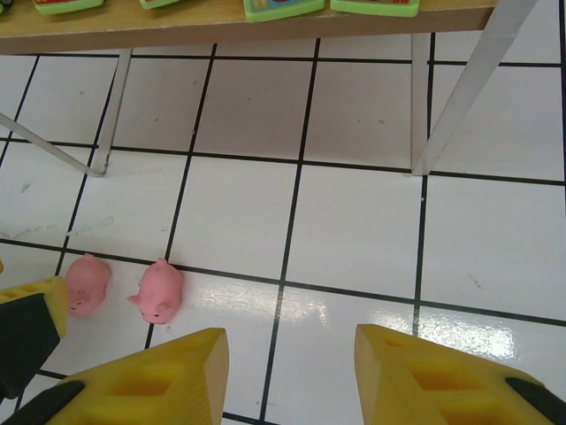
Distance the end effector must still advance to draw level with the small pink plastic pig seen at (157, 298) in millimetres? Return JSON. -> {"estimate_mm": 135}
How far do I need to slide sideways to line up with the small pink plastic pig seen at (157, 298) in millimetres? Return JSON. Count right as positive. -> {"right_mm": -95}
